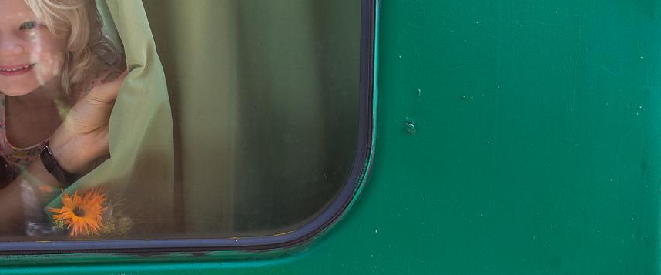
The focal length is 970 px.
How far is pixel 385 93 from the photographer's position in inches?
50.0

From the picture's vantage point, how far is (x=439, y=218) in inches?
51.3

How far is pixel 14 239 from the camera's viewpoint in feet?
4.09

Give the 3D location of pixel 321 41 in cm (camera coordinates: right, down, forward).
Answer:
(-1, -13, 136)

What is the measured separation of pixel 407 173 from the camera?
129 centimetres

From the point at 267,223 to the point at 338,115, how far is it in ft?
0.58

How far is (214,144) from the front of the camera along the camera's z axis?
1.37m

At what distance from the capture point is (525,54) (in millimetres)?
1300

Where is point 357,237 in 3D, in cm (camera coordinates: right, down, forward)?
(3, 13, 129)

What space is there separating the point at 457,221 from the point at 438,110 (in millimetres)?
152

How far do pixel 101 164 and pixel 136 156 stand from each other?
5 centimetres

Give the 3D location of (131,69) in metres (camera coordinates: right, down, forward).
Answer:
(-0.28, -0.10, 1.35)

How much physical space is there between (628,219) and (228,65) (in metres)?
0.59

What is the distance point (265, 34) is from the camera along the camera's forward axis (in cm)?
137

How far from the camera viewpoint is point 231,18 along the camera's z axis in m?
1.36

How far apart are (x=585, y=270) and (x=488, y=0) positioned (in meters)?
0.40

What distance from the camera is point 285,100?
1.37 metres

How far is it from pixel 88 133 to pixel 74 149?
3 cm
